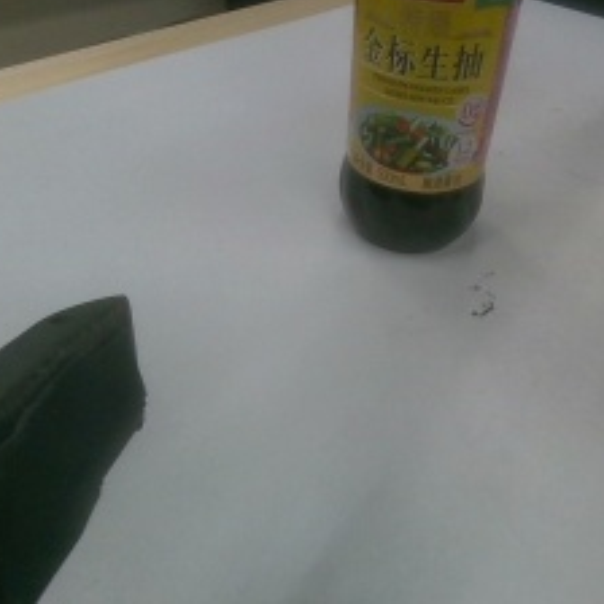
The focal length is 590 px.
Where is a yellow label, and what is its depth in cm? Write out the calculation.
Pixel: (432, 101)
Endpoints: (354, 69), (503, 77)
Size in the image = √((503 - 354)² + (77 - 69)²) = 149 px
Real size ≈ 5.5 cm
Distance from the camera = focal length × real size / size in the image = 590 × 5.5 / 149 = 21.8 cm
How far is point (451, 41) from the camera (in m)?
0.199
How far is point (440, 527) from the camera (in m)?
0.170
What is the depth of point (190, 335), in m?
0.220
